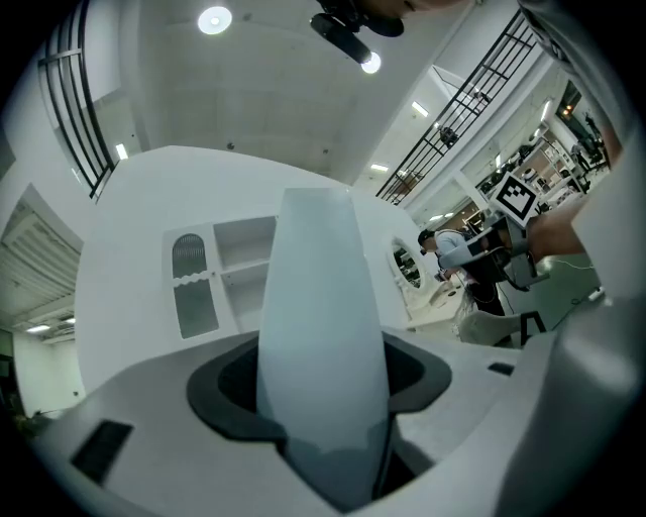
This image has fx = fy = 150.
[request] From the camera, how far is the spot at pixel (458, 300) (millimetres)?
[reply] 1007 millimetres.
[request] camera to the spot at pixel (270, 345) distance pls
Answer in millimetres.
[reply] 78 millimetres.
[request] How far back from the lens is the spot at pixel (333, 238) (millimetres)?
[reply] 114 millimetres.
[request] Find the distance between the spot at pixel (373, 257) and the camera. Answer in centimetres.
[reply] 146.9 centimetres.
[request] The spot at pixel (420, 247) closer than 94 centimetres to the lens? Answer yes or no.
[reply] No.
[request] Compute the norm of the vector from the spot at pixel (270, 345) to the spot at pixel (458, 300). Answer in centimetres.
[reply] 153.4 centimetres.
